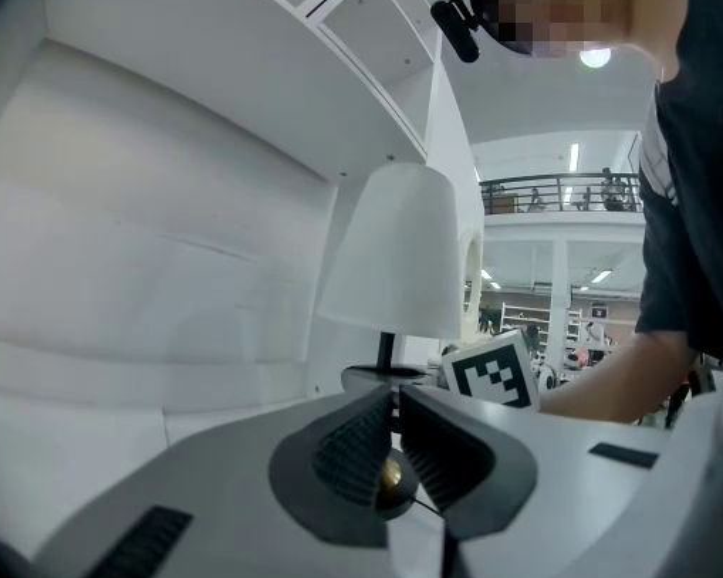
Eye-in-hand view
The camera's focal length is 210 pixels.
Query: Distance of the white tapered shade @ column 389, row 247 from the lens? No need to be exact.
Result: 0.18 m
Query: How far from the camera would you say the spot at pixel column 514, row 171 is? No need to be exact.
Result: 4.13 m
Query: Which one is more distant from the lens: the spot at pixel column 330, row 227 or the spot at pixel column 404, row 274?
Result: the spot at pixel column 330, row 227
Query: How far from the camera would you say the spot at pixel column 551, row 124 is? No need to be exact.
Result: 2.46 m
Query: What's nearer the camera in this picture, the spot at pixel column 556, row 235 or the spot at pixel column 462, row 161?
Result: the spot at pixel column 462, row 161
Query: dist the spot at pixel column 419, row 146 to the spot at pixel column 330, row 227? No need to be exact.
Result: 0.25 m
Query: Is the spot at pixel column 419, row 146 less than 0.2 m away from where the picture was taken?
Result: no
